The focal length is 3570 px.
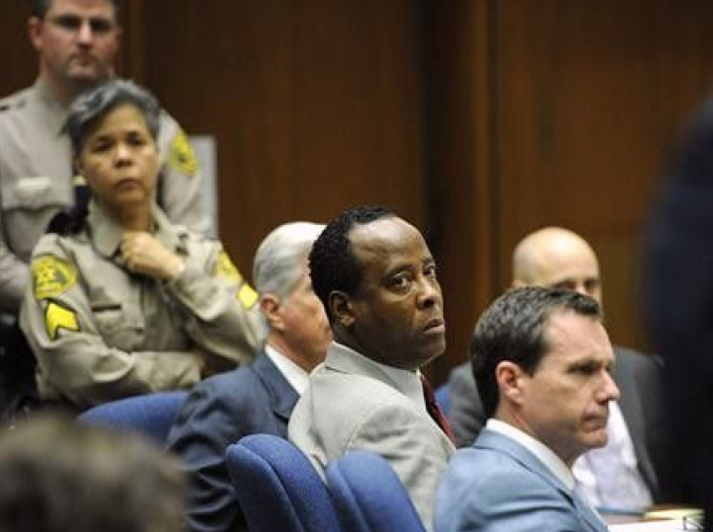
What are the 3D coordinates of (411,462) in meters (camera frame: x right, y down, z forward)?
(0.10, 0.35, 6.28)

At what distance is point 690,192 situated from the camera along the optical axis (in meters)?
3.04

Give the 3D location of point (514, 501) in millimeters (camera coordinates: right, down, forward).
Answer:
(242, 362, 5477)

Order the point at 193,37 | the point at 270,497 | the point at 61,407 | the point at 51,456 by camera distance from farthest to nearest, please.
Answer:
the point at 193,37 → the point at 61,407 → the point at 270,497 → the point at 51,456

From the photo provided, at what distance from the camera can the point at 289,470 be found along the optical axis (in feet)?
19.9

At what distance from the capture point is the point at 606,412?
6.18 meters

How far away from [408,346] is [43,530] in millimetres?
4035

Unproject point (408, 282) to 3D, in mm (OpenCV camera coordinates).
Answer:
(101, 33, 6922)

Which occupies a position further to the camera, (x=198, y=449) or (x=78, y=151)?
(x=78, y=151)

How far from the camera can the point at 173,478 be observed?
2998mm

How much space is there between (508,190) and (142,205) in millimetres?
3369

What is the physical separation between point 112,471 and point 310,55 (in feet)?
31.6

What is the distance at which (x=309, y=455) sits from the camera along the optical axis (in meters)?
6.57

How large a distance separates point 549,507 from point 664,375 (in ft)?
7.83

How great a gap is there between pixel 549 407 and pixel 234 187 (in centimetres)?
643

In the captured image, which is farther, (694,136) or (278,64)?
(278,64)

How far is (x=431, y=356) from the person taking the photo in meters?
6.95

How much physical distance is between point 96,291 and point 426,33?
12.9 ft

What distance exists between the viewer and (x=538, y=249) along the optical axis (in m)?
10.5

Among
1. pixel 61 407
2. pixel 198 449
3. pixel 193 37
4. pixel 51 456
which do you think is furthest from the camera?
pixel 193 37

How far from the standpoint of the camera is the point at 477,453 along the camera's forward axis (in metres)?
5.76

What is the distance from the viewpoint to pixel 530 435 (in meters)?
5.99
